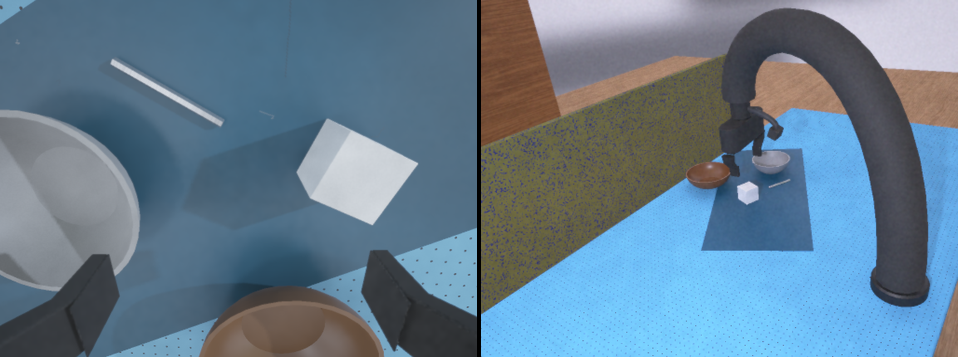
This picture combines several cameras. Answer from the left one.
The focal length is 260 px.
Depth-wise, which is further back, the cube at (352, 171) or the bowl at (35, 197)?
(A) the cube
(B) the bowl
(B)
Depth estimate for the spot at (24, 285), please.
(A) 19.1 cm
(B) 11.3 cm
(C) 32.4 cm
(A)
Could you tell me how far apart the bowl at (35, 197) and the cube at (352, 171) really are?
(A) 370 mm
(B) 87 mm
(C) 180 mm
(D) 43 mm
(C)
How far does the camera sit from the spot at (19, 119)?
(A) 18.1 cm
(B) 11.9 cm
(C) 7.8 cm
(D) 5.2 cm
(B)
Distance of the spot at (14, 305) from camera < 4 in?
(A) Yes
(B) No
(B)
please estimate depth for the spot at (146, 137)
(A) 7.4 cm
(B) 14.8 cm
(B)
